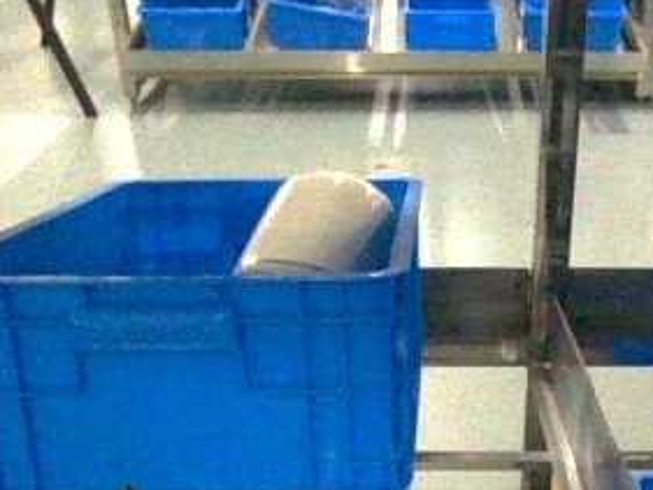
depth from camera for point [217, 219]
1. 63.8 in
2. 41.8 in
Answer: 2. 41.8 in
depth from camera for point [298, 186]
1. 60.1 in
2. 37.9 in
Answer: 2. 37.9 in
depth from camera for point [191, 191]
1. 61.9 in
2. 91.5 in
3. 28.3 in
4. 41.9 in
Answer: 4. 41.9 in
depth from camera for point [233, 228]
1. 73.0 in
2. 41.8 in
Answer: 2. 41.8 in
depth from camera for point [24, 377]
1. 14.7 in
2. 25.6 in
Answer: 2. 25.6 in
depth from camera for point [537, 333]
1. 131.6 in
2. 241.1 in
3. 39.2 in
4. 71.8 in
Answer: 3. 39.2 in
